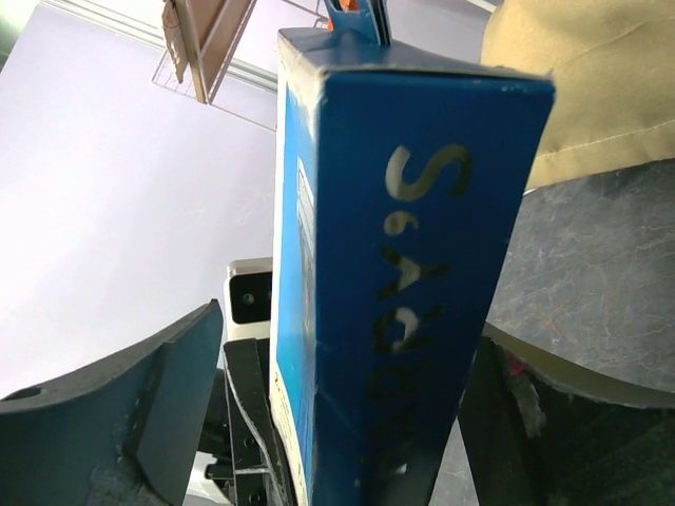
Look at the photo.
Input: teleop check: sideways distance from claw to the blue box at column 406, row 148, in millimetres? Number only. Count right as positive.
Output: +11
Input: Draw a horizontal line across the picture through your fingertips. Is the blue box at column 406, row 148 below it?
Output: no
